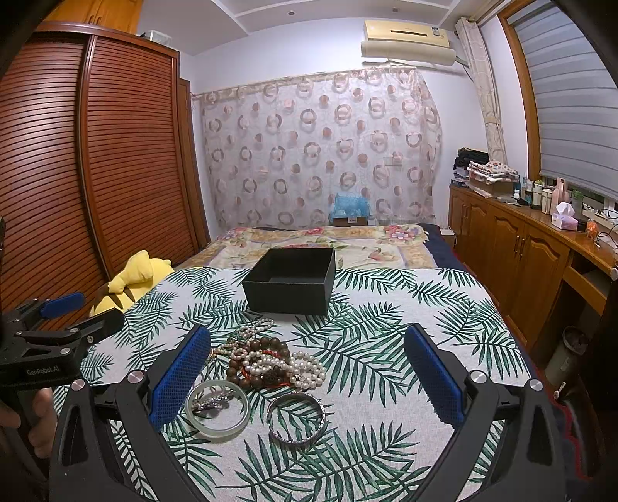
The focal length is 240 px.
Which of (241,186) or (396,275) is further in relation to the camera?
(241,186)

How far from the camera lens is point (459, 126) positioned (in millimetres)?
1645

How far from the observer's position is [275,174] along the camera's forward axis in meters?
2.165

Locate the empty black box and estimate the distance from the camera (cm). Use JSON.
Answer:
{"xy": [290, 286], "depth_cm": 33.7}

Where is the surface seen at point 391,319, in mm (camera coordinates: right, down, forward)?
(121, 86, 323)

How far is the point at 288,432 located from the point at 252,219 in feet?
7.716

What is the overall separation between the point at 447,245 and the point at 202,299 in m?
1.301

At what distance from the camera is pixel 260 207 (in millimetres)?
2326

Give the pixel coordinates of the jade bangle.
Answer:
(216,413)

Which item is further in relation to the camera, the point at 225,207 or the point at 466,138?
the point at 225,207

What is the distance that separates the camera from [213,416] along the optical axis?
20.3 cm

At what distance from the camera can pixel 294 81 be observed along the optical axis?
176.6 centimetres

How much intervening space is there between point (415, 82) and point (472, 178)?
3.424 ft

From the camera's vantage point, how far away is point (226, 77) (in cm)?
181.2

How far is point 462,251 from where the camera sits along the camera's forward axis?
1.791 meters

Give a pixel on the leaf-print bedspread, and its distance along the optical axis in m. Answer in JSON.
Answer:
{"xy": [387, 309], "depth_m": 0.346}

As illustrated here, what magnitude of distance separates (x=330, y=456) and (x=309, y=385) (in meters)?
0.089

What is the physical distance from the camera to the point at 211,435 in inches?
7.12

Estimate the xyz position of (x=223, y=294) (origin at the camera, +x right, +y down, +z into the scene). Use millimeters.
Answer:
(-162, 65, 435)

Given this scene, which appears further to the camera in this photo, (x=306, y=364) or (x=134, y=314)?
(x=134, y=314)
